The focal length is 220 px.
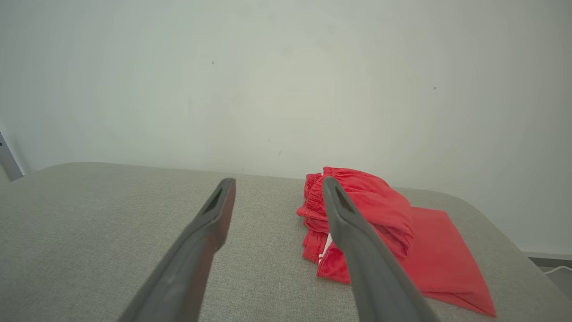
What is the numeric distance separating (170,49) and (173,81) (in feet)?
0.262

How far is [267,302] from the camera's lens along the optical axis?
0.749 ft

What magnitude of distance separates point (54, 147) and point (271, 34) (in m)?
0.860

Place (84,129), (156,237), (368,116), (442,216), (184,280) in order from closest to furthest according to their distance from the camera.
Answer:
(184,280) < (156,237) < (442,216) < (368,116) < (84,129)

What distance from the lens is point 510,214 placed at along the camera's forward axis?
61.8 centimetres

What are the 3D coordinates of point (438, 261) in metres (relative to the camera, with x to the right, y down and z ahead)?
(0.184, 0.123, 0.256)

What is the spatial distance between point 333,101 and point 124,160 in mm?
700

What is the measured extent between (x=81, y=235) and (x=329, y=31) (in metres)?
0.599

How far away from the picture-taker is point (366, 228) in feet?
0.234

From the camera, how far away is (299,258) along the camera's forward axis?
0.276 metres

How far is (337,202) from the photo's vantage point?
0.277 ft

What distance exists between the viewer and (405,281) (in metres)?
0.055

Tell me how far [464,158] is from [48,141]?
4.362ft

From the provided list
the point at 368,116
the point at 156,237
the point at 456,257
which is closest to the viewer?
the point at 456,257

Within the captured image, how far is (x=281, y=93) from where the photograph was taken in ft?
1.890

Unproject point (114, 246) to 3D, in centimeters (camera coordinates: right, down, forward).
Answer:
(-22.5, 11.5, 28.3)

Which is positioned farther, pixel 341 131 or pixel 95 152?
pixel 95 152

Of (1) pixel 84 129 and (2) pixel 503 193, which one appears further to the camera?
(1) pixel 84 129

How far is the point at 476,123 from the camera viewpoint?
540mm

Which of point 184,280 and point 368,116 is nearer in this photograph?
point 184,280

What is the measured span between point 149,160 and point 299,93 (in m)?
0.529

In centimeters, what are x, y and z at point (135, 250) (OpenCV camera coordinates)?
(-19.2, 11.8, 27.8)

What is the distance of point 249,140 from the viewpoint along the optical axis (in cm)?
64.0
